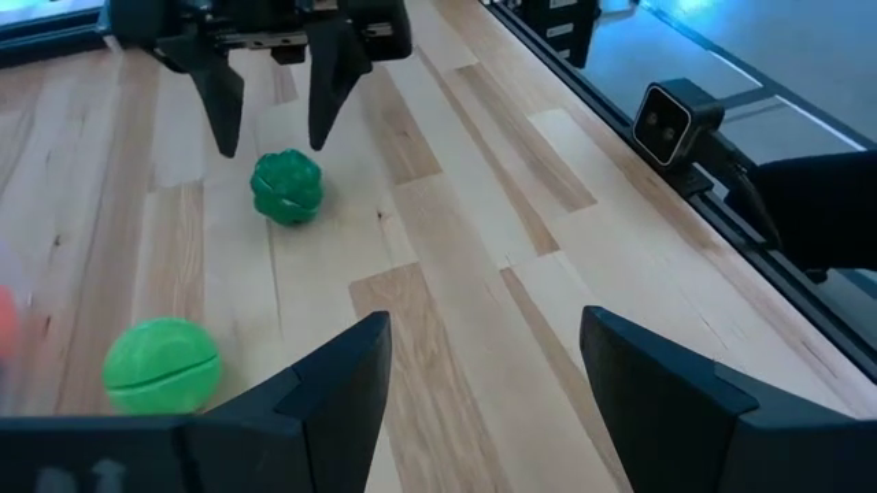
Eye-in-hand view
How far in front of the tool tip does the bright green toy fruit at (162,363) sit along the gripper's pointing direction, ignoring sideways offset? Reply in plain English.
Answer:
The remaining forward travel before the fingers are even with the bright green toy fruit at (162,363) is 3.1 in.
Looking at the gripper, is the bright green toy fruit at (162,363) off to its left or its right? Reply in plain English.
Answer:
In the photo, the bright green toy fruit at (162,363) is found to the left of the gripper.
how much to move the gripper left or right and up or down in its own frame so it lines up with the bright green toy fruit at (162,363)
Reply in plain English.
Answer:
The alignment correction needed for the bright green toy fruit at (162,363) in the tool frame is 5.6 in to the left and 2.6 in down.
